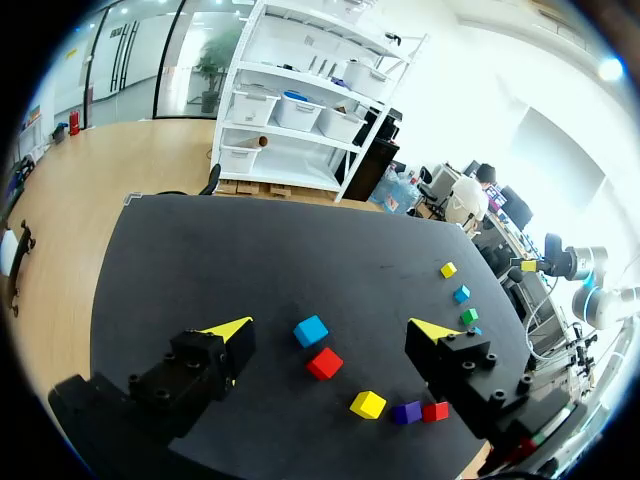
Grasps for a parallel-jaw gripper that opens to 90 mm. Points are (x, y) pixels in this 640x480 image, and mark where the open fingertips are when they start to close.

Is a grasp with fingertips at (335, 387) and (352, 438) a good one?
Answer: No

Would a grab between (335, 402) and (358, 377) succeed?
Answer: No

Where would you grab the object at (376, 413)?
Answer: [[355, 381], [373, 428]]

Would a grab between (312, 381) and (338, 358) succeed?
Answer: Yes

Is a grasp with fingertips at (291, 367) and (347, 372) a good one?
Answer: Yes

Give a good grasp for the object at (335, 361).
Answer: [[305, 386], [334, 345]]

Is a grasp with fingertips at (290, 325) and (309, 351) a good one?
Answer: Yes

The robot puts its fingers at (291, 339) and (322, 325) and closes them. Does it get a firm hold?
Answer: Yes

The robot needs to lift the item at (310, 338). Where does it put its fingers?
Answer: [[285, 343], [329, 325]]

